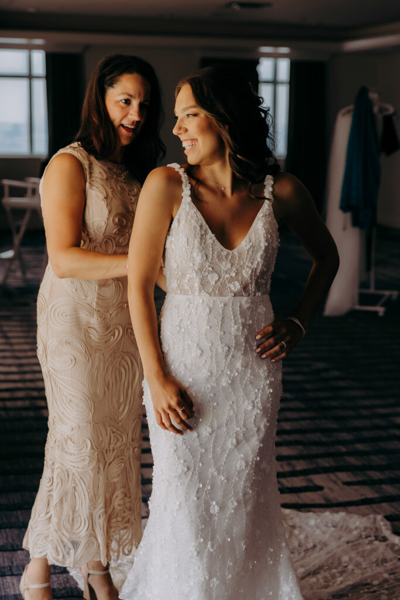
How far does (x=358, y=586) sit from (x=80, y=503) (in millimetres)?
1048

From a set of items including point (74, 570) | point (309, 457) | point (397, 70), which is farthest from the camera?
point (397, 70)

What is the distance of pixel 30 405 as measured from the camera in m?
4.28

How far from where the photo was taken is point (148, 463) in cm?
349

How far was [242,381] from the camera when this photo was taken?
1774mm

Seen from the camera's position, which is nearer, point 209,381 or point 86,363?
point 209,381

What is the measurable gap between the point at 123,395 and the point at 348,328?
14.6 feet

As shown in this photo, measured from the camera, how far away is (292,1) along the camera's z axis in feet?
35.5

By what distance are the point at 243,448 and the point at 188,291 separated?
44cm

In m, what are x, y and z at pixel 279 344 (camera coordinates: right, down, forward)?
(0.21, 0.12, 1.82)

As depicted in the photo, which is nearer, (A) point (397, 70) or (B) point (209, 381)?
(B) point (209, 381)

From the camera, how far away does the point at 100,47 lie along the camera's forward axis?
13094 mm

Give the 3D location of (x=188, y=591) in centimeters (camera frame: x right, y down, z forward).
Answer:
(-3, 77, 182)

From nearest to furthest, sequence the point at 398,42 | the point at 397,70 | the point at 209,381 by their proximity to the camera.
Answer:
the point at 209,381 < the point at 398,42 < the point at 397,70

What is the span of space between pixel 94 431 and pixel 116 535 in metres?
0.35

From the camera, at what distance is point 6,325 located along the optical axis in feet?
20.4

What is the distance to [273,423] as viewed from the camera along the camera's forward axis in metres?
1.87

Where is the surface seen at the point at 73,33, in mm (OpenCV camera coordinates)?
(-2264, -4774, 12336)

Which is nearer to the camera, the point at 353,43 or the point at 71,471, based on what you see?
the point at 71,471

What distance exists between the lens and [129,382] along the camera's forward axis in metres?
2.16

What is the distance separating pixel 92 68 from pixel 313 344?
30.8 ft

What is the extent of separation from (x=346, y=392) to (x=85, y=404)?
9.44 ft

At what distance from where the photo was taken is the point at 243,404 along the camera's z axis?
1782 millimetres
